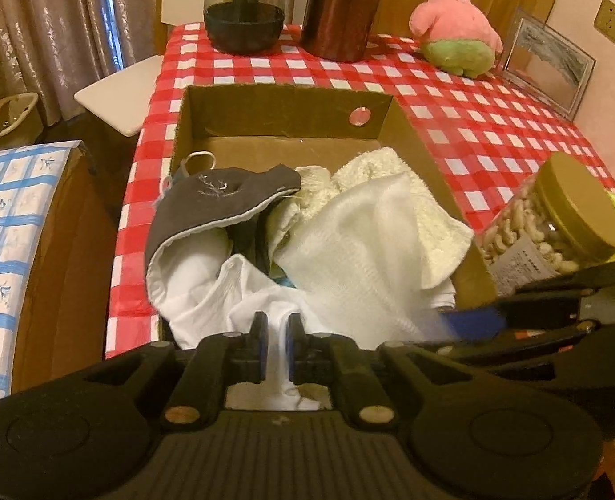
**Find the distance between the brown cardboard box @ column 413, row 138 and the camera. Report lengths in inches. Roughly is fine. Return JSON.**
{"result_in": 11}

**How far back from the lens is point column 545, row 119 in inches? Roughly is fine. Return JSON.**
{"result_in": 20}

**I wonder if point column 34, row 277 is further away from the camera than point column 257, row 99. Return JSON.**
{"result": true}

